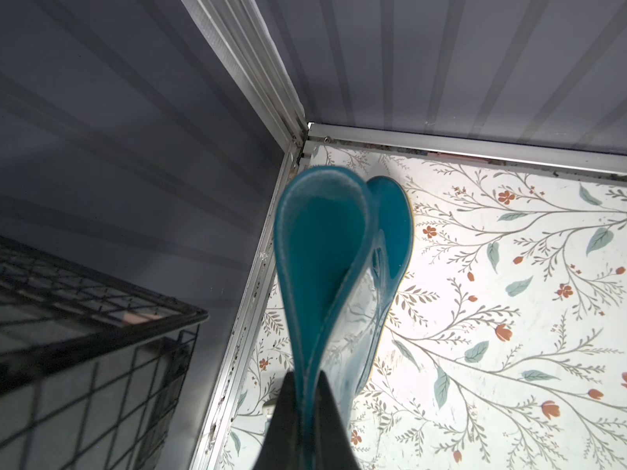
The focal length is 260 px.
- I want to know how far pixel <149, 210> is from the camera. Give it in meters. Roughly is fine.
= 0.25
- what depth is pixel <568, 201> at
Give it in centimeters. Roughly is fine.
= 30
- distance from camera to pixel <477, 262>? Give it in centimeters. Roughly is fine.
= 31
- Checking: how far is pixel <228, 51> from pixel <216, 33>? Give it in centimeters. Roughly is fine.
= 2
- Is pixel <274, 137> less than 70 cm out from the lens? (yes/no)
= Yes.
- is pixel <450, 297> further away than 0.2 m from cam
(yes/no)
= Yes.
